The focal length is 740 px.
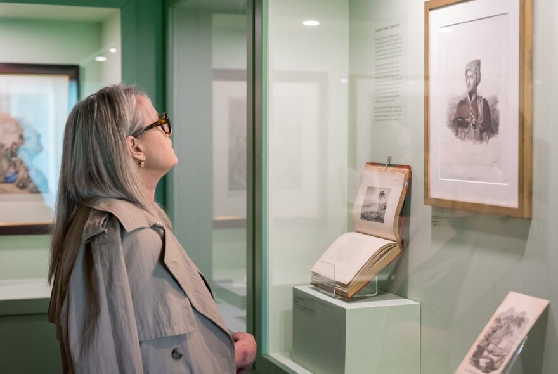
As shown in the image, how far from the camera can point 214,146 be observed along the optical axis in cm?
338

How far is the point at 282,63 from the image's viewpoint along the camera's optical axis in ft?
8.82

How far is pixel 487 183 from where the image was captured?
1.77m

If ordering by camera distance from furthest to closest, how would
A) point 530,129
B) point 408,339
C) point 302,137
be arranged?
point 302,137 → point 408,339 → point 530,129

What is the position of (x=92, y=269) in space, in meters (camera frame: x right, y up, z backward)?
(-0.42, -0.18, -1.65)

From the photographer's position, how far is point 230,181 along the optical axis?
316 centimetres

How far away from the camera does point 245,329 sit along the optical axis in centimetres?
296

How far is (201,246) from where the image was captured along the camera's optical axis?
139 inches

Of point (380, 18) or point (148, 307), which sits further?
point (380, 18)

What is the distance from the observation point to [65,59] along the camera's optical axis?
351 cm

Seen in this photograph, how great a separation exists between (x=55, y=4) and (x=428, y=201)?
2.22 m

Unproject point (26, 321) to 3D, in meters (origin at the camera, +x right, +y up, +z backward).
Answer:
(-1.17, -0.62, -3.44)

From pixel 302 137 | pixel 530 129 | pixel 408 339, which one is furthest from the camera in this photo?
pixel 302 137

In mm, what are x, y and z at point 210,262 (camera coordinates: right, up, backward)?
(-316, -351, -3418)

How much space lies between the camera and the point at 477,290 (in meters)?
1.85

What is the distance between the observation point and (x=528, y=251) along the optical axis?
5.49ft

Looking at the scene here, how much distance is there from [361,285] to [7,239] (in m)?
1.93

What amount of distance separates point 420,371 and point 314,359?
1.54ft

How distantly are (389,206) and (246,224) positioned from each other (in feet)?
2.75

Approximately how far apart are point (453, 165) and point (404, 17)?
0.48 metres

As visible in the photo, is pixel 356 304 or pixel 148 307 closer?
pixel 148 307

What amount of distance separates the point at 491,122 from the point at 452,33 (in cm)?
29

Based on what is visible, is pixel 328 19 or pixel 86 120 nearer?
pixel 86 120
